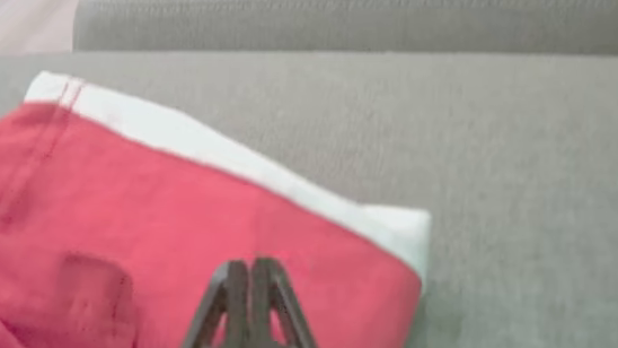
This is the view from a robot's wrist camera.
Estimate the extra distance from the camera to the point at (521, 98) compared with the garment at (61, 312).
150 millimetres.
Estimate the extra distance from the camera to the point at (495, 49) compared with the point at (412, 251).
293 millimetres.
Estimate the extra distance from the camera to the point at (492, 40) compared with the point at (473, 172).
223 millimetres.
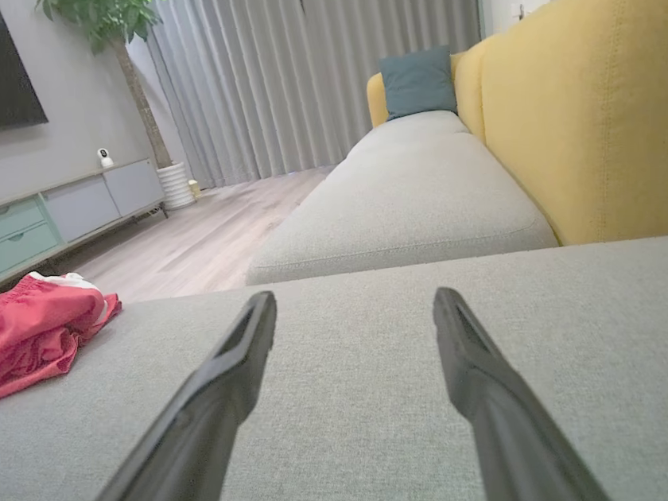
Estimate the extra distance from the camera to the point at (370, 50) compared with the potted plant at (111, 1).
541 millimetres.
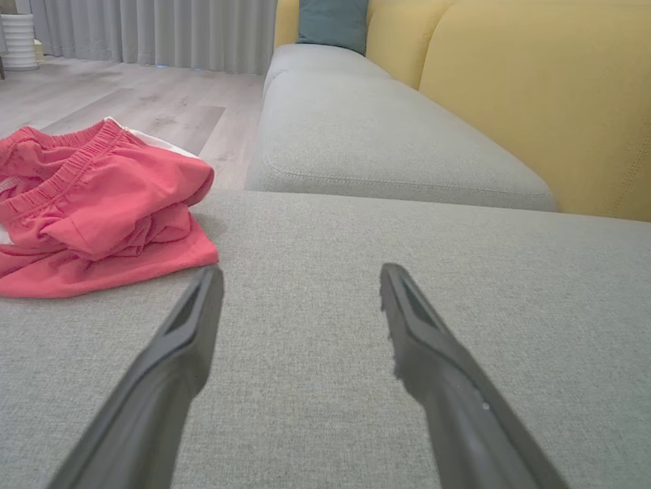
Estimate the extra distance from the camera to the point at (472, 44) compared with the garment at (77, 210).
907 millimetres.
